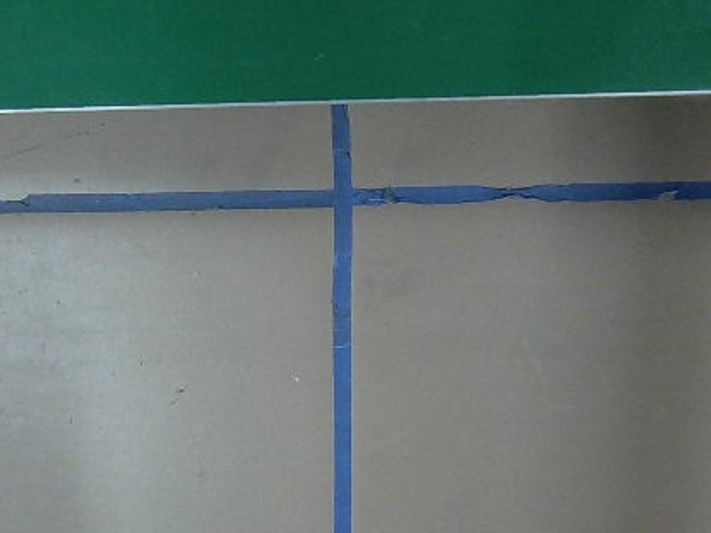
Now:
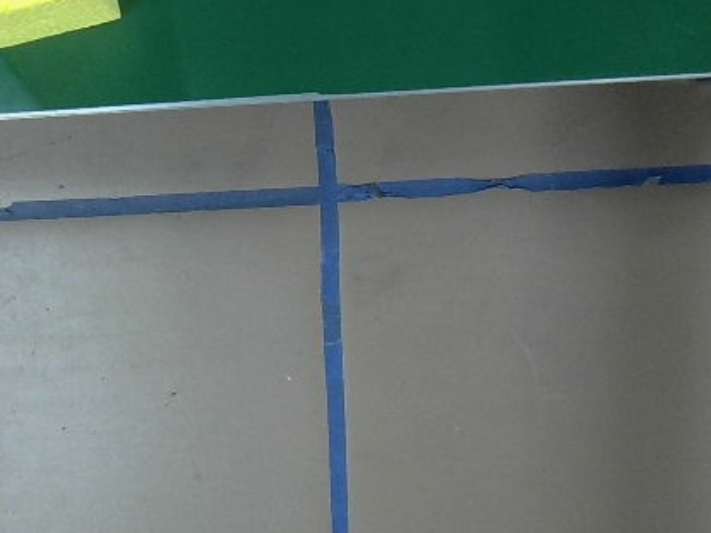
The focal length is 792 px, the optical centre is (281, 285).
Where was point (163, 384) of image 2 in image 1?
[171, 381]
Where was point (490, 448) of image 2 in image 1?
[496, 456]
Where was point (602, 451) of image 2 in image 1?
[607, 464]
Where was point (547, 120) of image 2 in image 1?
[564, 131]
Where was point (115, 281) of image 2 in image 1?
[127, 277]
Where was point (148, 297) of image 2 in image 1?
[159, 294]
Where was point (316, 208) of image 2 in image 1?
[330, 210]
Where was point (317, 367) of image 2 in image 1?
[326, 370]
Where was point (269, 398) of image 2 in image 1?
[277, 399]
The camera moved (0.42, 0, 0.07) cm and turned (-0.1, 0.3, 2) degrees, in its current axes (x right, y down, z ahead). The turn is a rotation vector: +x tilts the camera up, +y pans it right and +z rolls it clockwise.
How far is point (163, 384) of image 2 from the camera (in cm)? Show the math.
Match in image 1: (171, 381)
Lens distortion: small
Without the rotation = (171, 381) rotated by (0.1, -0.3, -2) degrees = (170, 384)
Parallax in x = 170 - 163 = 7 px, too small to triangulate
Depth by eye ≈ 46.2 cm
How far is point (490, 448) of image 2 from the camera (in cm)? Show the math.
Match in image 1: (496, 456)
Lens distortion: small
Without the rotation = (496, 456) rotated by (0.1, -0.3, -2) degrees = (497, 447)
Parallax in x = 497 - 490 = 7 px, too small to triangulate
Depth by eye ≈ 46.8 cm
